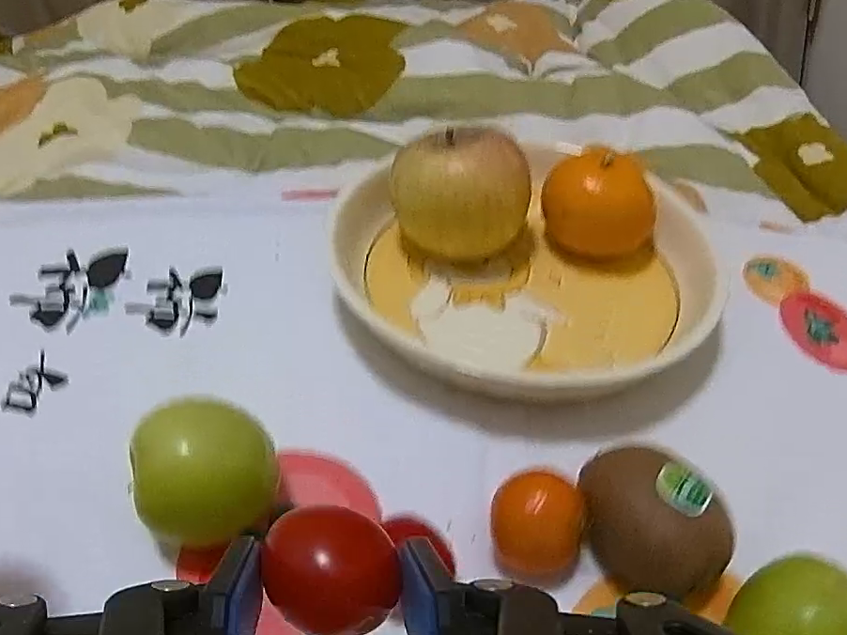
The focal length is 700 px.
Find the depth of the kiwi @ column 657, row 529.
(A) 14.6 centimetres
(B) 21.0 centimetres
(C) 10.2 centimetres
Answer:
B
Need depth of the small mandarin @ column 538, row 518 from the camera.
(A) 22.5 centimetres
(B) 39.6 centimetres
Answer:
A
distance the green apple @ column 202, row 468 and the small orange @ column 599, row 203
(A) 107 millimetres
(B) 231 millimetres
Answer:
B
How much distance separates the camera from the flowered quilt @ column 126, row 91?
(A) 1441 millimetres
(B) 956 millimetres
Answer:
B
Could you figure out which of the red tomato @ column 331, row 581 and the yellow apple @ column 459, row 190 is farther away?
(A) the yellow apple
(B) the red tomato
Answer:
A
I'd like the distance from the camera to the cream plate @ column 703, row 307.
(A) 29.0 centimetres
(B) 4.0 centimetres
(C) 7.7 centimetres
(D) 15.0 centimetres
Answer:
A
